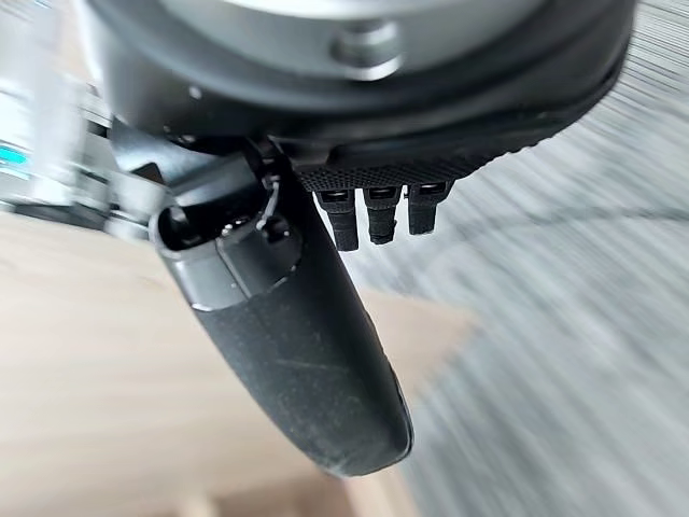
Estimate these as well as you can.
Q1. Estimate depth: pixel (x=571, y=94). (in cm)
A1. 5.4

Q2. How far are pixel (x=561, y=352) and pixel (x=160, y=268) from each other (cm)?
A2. 60.1

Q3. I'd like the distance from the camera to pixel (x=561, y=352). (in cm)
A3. 54.8

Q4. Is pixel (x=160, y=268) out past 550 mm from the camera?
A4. No.

